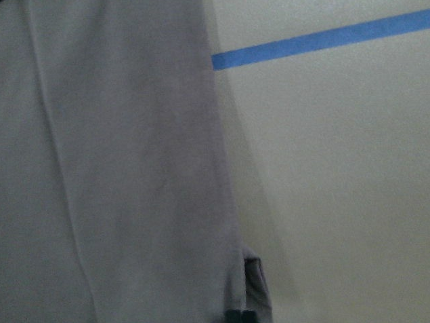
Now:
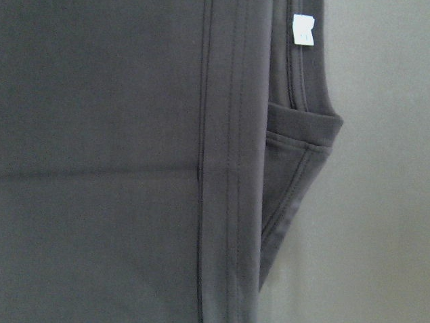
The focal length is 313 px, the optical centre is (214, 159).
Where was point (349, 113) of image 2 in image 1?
out of view
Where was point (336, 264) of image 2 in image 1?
out of view
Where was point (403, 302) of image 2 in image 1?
out of view
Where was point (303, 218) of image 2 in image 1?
out of view
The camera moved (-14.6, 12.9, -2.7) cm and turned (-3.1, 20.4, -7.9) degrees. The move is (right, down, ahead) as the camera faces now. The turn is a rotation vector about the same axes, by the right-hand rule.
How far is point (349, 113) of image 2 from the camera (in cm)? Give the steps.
In image 1: out of view, so can't triangulate
Depth by eye: about 19.6 cm
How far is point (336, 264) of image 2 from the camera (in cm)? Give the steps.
In image 1: out of view, so can't triangulate
Depth by eye: about 19.3 cm
